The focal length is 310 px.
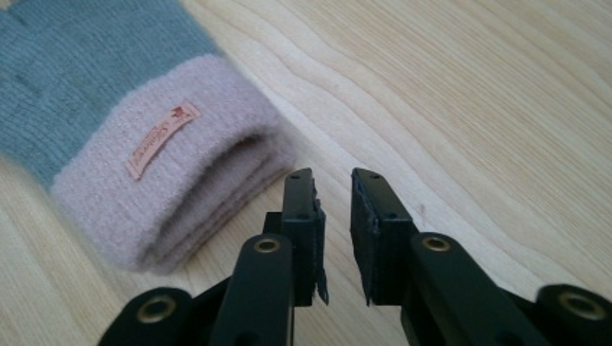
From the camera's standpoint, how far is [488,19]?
18.8cm

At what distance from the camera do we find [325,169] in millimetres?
151

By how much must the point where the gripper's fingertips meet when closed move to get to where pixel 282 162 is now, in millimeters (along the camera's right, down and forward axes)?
(-19, -13, 23)

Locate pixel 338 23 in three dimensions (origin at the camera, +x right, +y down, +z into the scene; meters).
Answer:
(0.020, -0.088, 0.182)

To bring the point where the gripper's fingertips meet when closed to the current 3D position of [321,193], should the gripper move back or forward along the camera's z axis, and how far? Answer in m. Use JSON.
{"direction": "forward", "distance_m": 0.034}

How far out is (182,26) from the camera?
165 millimetres

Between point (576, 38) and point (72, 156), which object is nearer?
point (72, 156)

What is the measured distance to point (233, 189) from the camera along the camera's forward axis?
4.83 inches

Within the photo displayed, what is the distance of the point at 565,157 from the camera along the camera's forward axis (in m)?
0.16

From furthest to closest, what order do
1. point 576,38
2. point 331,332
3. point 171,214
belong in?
1. point 576,38
2. point 331,332
3. point 171,214

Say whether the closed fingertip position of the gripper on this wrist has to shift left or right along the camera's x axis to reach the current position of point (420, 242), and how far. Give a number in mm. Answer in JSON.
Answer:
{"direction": "right", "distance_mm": 17}

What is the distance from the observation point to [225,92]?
11.5 centimetres

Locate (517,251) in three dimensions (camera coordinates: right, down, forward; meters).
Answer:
(0.097, 0.035, 0.141)

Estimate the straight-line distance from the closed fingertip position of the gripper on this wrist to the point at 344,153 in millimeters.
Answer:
47

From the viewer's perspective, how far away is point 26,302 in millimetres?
126

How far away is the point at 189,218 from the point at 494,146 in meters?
0.15

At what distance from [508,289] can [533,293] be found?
0.01m

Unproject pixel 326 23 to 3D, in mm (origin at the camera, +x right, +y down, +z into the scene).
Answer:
(13, -87, 181)

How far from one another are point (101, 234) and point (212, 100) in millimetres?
57

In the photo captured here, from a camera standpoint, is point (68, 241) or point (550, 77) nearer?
point (68, 241)

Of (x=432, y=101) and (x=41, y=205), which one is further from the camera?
(x=432, y=101)

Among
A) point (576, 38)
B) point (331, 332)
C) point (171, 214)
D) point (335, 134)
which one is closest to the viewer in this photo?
point (171, 214)

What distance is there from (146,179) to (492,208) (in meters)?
0.15

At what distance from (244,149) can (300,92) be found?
6.1 cm

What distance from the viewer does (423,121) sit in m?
0.16

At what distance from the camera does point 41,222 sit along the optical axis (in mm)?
137

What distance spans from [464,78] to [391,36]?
4.7 cm
